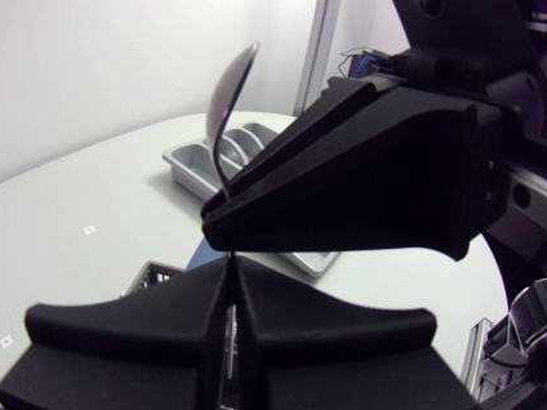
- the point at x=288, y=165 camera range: 0.083 m
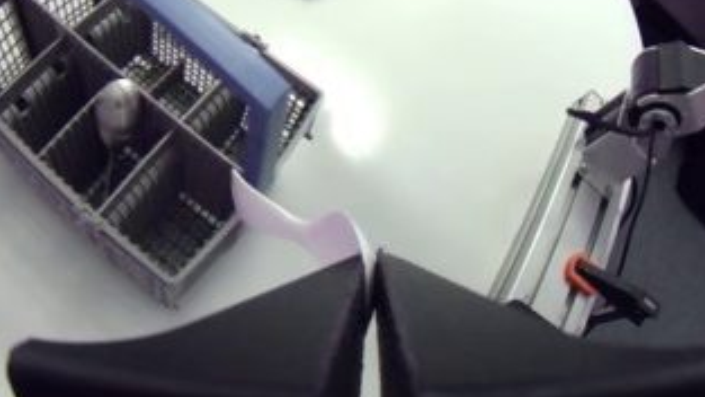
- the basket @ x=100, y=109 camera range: 0.265 m
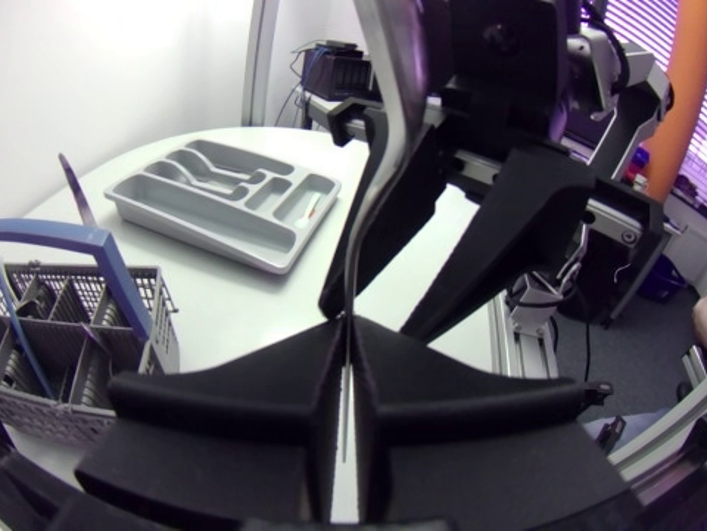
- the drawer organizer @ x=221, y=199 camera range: 0.494 m
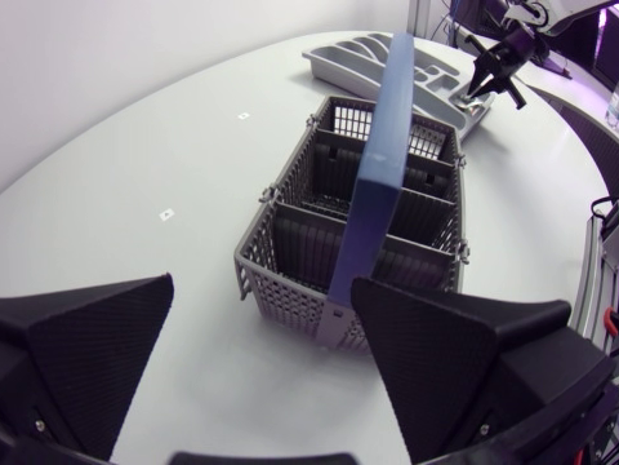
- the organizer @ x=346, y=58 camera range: 0.547 m
